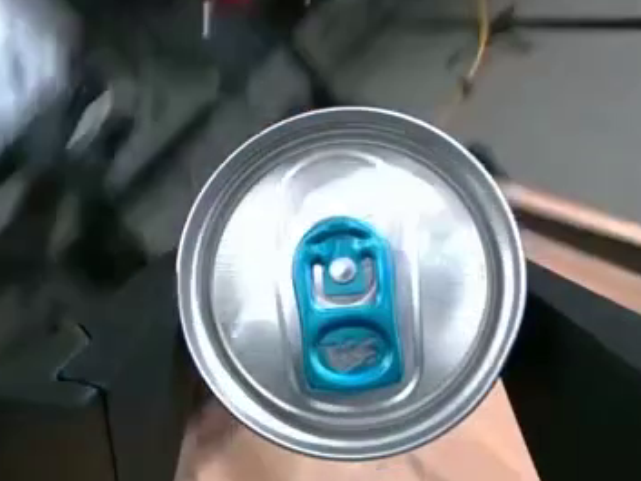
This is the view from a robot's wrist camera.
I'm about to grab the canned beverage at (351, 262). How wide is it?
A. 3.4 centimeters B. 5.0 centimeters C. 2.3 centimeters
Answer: B
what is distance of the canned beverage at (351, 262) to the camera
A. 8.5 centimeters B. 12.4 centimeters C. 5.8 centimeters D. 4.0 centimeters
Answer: A
